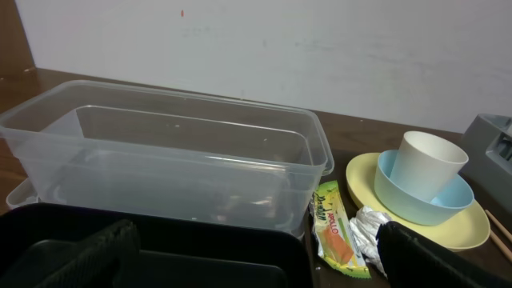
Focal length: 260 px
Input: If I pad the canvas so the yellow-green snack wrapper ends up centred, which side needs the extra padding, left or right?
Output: Right.
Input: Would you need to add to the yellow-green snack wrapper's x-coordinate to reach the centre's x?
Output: No.
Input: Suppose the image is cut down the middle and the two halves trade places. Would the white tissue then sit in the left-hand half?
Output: Yes.
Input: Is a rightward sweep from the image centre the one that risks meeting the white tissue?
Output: Yes.
